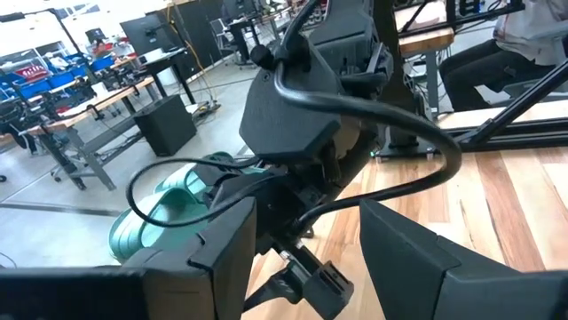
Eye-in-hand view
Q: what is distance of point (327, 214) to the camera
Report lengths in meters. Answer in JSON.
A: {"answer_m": 0.58}
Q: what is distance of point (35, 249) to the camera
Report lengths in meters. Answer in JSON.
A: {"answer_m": 2.57}
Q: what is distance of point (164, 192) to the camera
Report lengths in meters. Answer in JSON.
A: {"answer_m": 0.39}
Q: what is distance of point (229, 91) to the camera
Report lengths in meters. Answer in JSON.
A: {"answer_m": 5.16}
